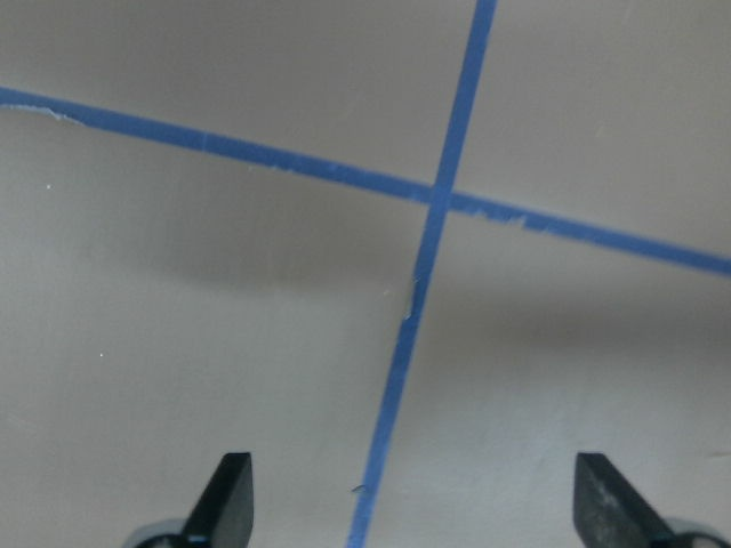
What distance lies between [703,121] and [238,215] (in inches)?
9.58

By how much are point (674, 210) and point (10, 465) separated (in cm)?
36.7

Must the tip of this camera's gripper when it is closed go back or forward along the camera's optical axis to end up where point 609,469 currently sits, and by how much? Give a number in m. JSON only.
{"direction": "back", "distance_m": 0.028}

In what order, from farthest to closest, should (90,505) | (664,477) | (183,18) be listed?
(664,477), (90,505), (183,18)

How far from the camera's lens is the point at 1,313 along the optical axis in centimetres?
25.7

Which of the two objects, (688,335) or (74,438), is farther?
(688,335)

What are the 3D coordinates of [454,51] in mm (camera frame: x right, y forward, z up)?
(41, 258, 108)

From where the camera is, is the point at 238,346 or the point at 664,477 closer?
the point at 238,346

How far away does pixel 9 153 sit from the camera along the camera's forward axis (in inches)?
9.76

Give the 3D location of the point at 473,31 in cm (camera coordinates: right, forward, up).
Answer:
(5.0, 25.8, 11.8)

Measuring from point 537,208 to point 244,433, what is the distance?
189 millimetres

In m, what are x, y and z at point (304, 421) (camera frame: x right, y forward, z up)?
(-0.034, 0.273, -0.077)

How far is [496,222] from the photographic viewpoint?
26.9cm

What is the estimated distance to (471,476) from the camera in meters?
0.284

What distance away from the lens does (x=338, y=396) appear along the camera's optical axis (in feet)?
0.892

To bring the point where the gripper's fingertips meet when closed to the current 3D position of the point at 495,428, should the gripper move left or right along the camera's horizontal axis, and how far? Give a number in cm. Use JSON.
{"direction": "right", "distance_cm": 5.5}

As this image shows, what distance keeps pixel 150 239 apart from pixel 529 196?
19.0 cm

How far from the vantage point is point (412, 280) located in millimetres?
268

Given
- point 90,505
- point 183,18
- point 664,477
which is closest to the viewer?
point 183,18

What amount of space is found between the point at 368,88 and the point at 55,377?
21.0 centimetres

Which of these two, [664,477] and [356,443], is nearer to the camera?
[356,443]

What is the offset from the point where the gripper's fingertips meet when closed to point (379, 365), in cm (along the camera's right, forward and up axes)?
(-0.7, 11.1, 1.1)

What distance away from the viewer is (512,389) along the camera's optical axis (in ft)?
0.920

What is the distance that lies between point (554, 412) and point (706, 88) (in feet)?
0.612

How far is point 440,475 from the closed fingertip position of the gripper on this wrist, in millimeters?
134

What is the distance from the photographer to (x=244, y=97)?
0.829ft

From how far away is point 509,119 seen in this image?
265mm
